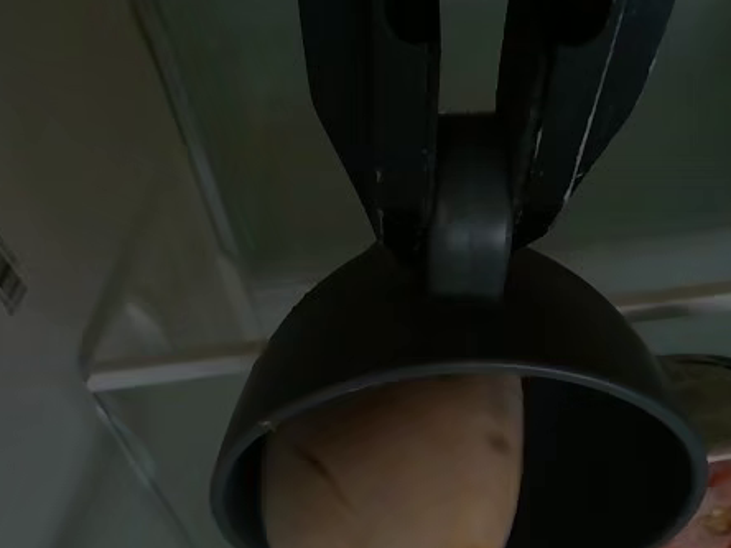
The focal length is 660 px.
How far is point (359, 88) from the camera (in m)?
0.067
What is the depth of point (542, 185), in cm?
7.8
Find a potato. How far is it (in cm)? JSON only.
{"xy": [392, 484], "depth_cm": 10.1}
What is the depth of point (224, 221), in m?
0.436
